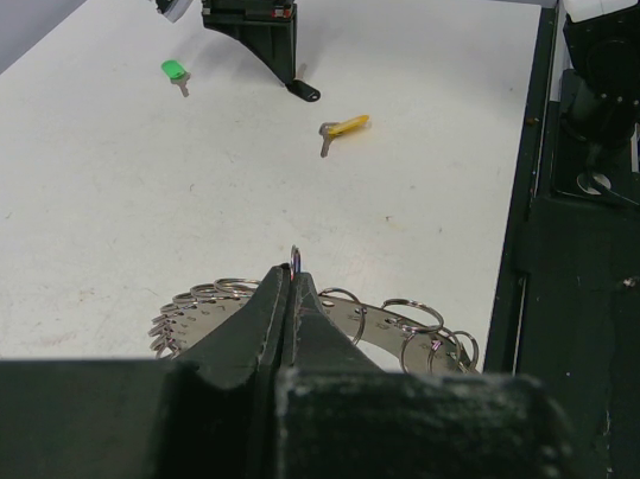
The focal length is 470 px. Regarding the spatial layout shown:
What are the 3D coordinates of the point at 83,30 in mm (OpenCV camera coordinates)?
(-362, -321, 691)

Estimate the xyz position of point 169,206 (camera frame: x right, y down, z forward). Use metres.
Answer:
(-0.156, -0.034, 0.478)

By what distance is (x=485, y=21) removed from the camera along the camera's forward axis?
0.625m

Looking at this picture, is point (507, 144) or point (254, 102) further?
point (254, 102)

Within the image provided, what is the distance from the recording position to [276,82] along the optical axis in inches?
22.92

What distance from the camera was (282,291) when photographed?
0.121 metres

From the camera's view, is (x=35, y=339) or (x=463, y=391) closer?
(x=463, y=391)

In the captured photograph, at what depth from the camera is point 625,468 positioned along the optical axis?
318mm

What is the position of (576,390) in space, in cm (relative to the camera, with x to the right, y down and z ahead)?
(18.9, 11.2, 34.9)

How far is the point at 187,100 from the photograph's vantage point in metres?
0.577

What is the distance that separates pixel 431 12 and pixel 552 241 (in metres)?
0.394

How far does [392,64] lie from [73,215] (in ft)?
1.365

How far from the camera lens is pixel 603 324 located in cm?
37.6

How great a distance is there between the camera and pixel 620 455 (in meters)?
0.322

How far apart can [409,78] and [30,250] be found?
46.4 centimetres

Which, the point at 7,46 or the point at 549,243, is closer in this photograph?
the point at 549,243

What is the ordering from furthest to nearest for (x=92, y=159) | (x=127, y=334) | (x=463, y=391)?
1. (x=92, y=159)
2. (x=127, y=334)
3. (x=463, y=391)

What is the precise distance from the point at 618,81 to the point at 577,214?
12.0 cm

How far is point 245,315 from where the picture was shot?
0.102 metres

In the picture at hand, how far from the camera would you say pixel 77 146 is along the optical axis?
540mm

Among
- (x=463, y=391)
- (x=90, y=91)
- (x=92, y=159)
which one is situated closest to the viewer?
(x=463, y=391)

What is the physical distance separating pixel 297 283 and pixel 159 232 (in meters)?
0.366

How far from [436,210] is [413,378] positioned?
0.434 m
